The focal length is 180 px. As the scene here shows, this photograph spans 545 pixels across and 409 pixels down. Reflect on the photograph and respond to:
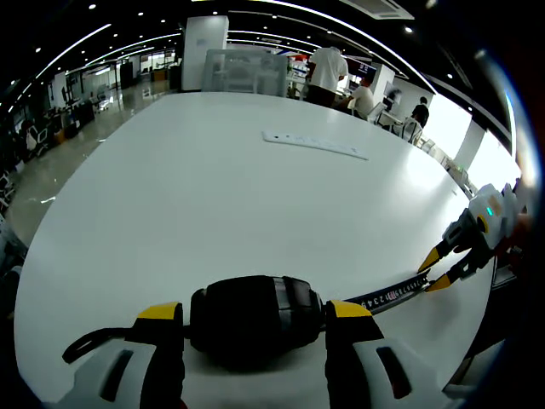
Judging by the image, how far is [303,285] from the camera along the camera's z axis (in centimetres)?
9.4

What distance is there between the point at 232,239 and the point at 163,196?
0.116 metres

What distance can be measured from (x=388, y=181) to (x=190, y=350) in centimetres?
49.0

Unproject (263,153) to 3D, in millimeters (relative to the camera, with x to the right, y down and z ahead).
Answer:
(3, -114, 324)

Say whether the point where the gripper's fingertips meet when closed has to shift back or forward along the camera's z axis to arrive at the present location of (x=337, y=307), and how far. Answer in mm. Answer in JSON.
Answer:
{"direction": "back", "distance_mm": 28}

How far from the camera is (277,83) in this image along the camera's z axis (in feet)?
2.649

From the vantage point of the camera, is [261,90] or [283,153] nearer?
[283,153]

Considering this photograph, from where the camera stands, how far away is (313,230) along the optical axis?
219 mm

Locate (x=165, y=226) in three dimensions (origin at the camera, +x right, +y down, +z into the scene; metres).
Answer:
(-0.112, 0.013, 0.190)

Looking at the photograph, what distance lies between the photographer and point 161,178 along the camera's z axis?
24.2 centimetres

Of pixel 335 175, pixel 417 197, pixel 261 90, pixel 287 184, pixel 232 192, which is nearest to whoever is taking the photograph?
pixel 232 192

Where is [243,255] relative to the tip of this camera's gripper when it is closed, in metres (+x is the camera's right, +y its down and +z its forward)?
(-0.023, -0.018, 0.068)

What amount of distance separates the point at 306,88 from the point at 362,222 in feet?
9.677

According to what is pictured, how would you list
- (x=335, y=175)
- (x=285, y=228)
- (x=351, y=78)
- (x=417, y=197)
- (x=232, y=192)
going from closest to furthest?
(x=285, y=228) < (x=232, y=192) < (x=335, y=175) < (x=417, y=197) < (x=351, y=78)

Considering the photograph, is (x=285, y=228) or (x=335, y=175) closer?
(x=285, y=228)

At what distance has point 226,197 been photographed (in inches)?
9.23

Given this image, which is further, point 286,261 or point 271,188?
point 271,188

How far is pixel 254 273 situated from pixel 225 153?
8.75 inches

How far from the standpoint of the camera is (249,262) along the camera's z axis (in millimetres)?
179

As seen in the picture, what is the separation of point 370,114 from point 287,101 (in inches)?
111.88

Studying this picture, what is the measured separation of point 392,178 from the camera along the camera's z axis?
1.243 ft

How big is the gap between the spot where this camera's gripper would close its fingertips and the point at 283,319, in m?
0.044

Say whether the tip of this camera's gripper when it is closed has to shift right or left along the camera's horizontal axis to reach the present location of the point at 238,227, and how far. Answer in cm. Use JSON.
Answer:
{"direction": "left", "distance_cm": 3.1}

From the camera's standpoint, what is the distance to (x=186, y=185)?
239 millimetres

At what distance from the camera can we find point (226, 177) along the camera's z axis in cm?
26.2

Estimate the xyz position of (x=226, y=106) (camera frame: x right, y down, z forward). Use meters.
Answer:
(-0.119, -0.358, 0.515)

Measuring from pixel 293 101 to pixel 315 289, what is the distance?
2.729 feet
